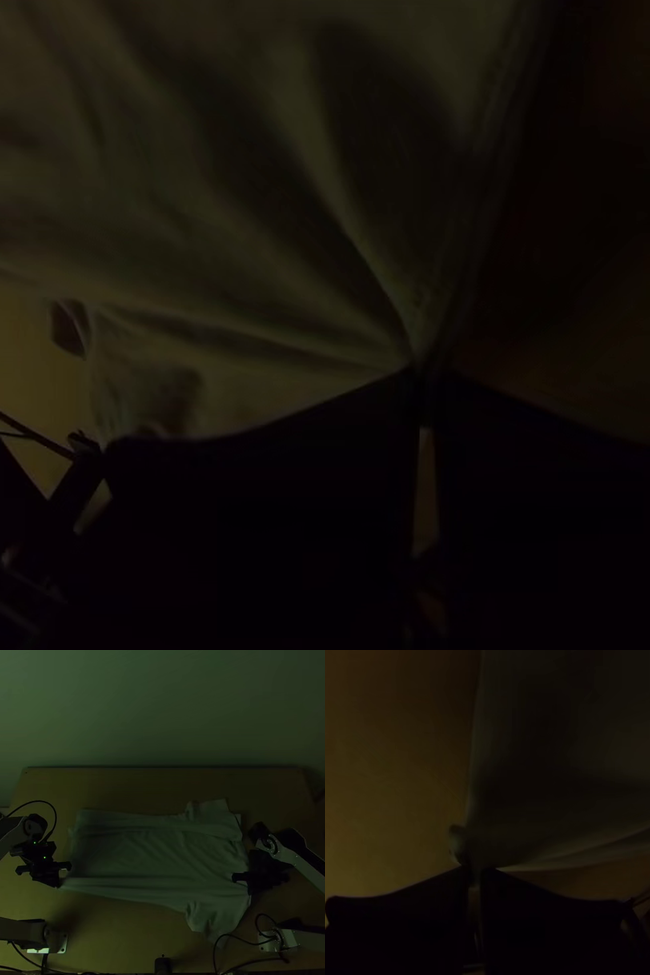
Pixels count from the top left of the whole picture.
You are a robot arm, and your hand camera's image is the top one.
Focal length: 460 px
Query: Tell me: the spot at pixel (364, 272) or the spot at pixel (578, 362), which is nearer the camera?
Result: It's the spot at pixel (364, 272).
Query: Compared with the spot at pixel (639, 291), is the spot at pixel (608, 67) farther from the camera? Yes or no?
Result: No.
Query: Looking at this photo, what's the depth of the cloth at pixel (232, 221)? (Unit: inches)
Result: It's about 5.1 inches away.
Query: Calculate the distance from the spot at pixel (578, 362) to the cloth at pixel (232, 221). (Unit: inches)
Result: The distance is about 5.1 inches.
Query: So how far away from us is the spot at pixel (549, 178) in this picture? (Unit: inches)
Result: I'd estimate 4.5 inches.
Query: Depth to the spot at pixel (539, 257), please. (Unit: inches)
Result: Looks like 5.1 inches.
